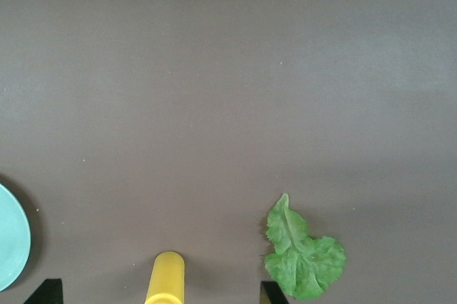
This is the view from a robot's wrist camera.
To centre the leaf in the shot, which way should the camera pan, right or left? right
If the camera pans left, will the leaf drift toward the middle of the frame? no
